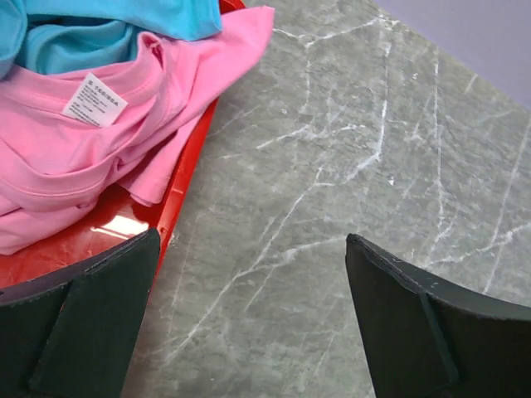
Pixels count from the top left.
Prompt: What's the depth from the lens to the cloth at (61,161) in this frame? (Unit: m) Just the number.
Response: 0.24

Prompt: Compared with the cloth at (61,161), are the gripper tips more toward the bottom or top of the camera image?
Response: bottom

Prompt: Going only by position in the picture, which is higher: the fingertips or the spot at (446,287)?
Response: the fingertips

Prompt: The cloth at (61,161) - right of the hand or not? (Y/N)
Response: N

